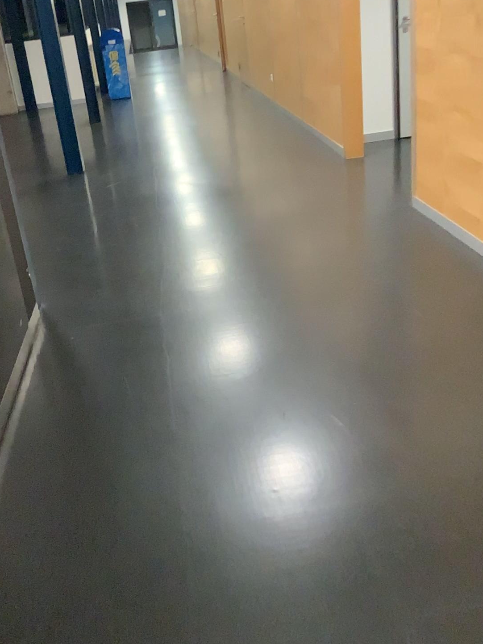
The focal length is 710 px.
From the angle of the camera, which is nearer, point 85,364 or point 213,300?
point 85,364

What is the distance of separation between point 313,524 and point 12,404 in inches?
51.5

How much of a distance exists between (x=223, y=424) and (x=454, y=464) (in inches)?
30.2

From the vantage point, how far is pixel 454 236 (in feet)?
13.0

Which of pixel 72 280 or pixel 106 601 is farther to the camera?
pixel 72 280

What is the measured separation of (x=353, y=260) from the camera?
3797 millimetres

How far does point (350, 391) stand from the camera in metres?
2.63

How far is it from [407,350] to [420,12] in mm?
2096

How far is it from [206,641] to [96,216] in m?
3.59

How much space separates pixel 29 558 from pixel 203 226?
284 centimetres

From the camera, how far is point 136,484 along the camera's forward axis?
2.24 meters

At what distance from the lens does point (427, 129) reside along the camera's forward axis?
413 centimetres

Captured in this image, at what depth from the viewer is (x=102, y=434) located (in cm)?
251

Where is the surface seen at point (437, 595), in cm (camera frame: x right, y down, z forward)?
(46, 65, 176)

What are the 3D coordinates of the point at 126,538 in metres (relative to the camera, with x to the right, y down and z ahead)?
(-0.32, 0.60, 2.03)

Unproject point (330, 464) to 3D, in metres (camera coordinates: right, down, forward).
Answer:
(0.27, 0.44, 2.25)

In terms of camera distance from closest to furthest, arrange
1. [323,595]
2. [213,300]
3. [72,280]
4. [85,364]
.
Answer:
[323,595] < [85,364] < [213,300] < [72,280]

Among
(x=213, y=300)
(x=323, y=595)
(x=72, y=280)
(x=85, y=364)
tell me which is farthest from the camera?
(x=72, y=280)

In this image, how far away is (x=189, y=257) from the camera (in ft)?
13.3

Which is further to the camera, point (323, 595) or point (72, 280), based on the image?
point (72, 280)

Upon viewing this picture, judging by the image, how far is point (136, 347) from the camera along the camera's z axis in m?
3.09

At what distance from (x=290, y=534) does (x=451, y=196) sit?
2559 millimetres

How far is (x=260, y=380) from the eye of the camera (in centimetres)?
275
